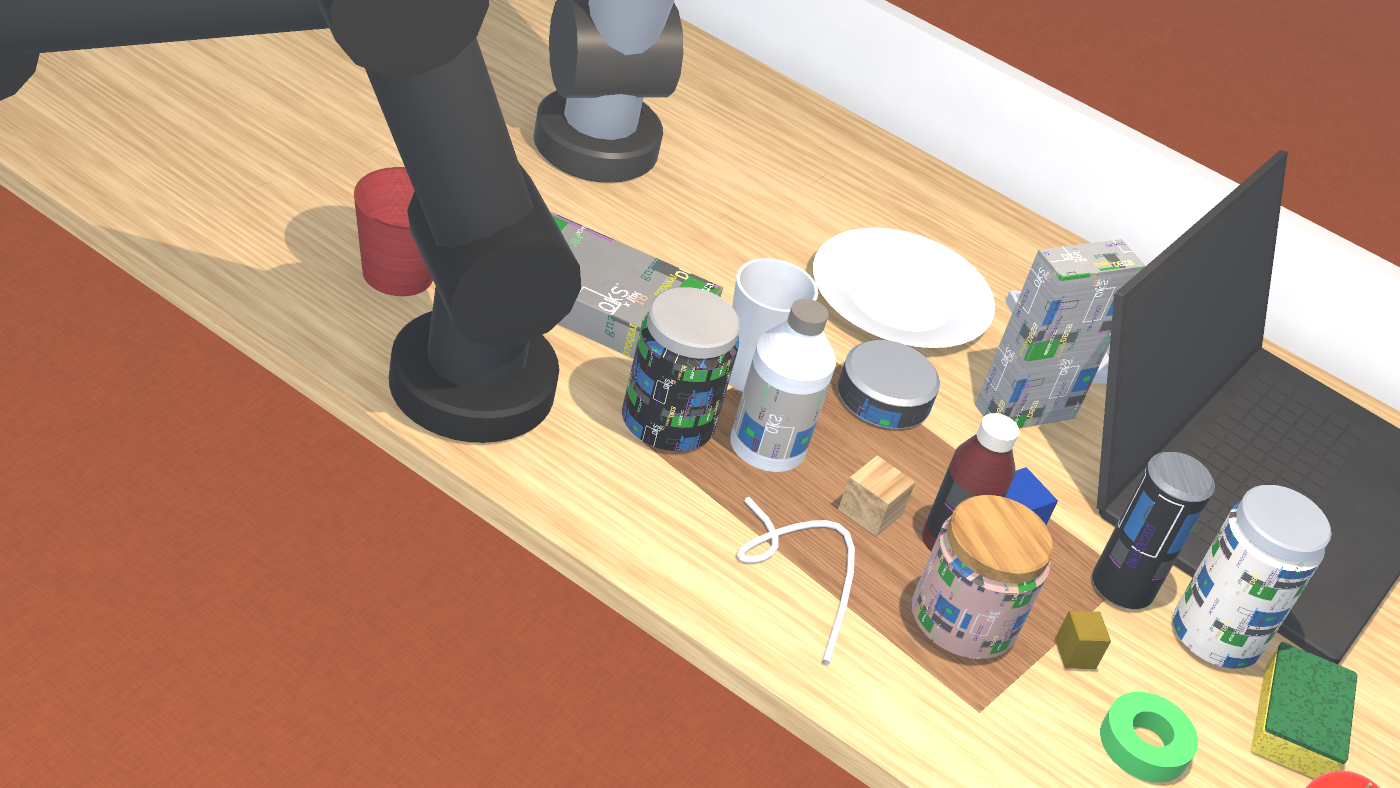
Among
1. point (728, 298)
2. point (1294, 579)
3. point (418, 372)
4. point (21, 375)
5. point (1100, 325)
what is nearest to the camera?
point (1294, 579)

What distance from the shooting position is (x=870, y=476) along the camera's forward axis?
4.668ft

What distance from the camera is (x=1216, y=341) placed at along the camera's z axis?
5.249ft

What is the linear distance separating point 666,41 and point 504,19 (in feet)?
1.04

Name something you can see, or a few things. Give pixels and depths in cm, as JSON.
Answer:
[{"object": "jar", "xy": [1252, 576], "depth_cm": 133.0}]

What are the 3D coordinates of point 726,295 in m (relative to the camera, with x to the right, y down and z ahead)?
(0.024, -0.090, 1.625)

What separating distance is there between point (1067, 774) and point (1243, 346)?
1.819 feet

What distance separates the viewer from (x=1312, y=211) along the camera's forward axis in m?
3.30

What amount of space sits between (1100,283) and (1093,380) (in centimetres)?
18.7

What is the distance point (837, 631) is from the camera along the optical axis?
1338mm

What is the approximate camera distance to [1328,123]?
3.57m

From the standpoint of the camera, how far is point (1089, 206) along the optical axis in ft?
5.88

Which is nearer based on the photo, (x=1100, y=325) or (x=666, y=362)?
(x=666, y=362)

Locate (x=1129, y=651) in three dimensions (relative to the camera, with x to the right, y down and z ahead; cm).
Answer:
(33.8, 20.3, 139.2)

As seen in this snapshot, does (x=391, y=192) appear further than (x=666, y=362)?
Yes

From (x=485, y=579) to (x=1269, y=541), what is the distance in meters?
1.16

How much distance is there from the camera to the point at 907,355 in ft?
5.10

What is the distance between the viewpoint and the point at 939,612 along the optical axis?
1332mm
